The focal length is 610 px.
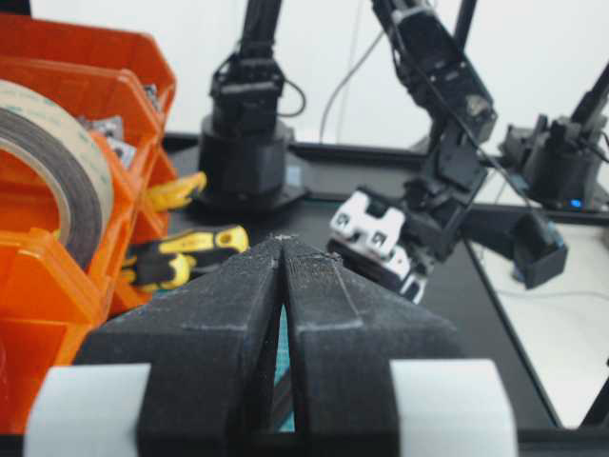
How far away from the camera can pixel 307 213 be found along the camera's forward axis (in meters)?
0.821

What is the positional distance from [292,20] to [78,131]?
125.6 cm

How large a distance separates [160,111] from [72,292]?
0.791ft

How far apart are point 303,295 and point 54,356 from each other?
0.213 m

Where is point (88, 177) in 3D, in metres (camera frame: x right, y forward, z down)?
(-0.097, 0.286, -0.022)

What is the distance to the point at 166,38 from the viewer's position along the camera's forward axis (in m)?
1.443

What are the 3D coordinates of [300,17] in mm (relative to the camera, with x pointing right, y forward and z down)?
(18, 1458, -500)

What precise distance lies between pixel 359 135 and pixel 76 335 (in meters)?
1.401

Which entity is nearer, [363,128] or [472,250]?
[472,250]

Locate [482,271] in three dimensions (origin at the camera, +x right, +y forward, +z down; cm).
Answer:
(23.8, 75.9, 5.9)

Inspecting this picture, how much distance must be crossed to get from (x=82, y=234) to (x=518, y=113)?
5.273 feet

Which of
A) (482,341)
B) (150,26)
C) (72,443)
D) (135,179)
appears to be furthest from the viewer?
(150,26)

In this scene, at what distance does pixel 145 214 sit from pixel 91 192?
0.191 metres

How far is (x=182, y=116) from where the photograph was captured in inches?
60.81

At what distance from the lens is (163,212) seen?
0.534 m

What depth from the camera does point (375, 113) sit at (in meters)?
1.579

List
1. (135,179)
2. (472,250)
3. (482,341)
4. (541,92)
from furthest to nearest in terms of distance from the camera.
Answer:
(541,92) → (472,250) → (482,341) → (135,179)

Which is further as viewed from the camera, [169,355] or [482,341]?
[482,341]

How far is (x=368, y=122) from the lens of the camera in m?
1.590

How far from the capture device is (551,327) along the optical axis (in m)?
1.817

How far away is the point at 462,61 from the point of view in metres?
0.491

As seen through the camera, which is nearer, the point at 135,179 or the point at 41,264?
the point at 41,264

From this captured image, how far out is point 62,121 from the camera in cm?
28.2
